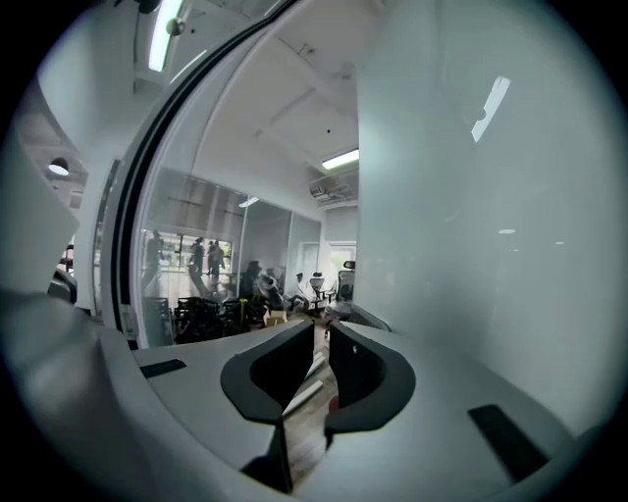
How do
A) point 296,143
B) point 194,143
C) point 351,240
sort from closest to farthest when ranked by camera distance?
point 194,143
point 296,143
point 351,240

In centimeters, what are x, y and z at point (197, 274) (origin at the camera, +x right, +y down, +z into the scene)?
(-201.2, 41.5, 209.4)

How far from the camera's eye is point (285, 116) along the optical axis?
2137 mm

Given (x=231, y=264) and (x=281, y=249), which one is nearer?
(x=231, y=264)

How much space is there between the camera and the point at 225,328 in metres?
1.410

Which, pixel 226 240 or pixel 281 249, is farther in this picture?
pixel 281 249

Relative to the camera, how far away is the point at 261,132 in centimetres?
257.9

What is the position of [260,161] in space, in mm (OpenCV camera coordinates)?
(-1218, -1913, 2817)

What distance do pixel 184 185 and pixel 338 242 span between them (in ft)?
12.832

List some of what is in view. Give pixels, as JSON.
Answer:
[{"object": "door glass", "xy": [492, 246]}]

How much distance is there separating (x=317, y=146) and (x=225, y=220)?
2.482 metres

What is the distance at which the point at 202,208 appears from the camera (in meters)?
2.148

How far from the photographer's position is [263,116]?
210.1cm

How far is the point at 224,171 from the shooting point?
7.496ft

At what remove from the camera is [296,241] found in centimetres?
376.3

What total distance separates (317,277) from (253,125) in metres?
3.732

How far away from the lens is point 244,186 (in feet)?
8.629

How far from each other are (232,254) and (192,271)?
29.70 inches
